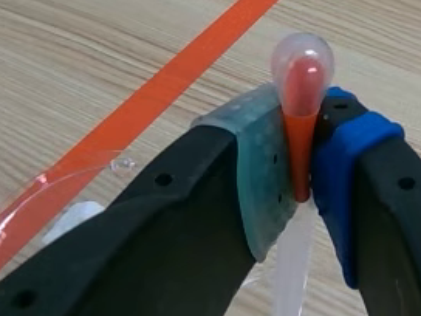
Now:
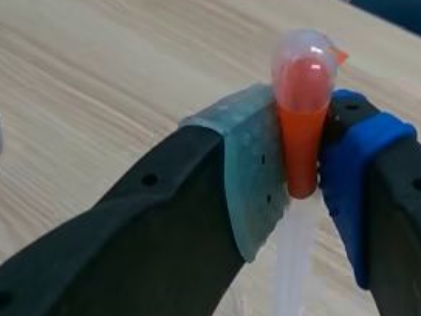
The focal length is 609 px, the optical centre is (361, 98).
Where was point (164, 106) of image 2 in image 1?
[121, 21]
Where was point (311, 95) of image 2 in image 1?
moved
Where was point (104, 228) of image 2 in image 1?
on the gripper
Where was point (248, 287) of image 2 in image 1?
hidden
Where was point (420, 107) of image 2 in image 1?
out of view
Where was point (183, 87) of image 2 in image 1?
[142, 0]
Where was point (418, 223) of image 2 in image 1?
on the gripper
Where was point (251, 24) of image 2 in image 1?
out of view
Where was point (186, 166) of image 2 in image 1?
on the gripper
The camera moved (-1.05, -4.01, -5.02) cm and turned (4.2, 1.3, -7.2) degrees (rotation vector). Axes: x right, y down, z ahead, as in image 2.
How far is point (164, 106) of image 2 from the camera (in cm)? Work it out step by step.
Same point in image 1: (121, 21)
Lens distortion: small
Corrected for the turn = (121, 21) rotated by (-4.2, -1.3, 7.2) degrees = (116, 35)
Disparity in y = 35 − 106 = -71 px
Pixels from centre = 35 − 98 = -63 px
Depth = (focal length × move down − pixels from centre × move ahead) ÷ disparity = (609 × (-4.01) − (-63) × (-5.02)) ÷ (-71) = (-2442.09 − 316.26) ÷ (-71) = -2758.35 ÷ (-71) = 38.9 cm
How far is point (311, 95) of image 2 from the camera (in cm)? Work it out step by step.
Same point in image 1: it moved, so can't triangulate
Estimated depth ≈ 11.2 cm
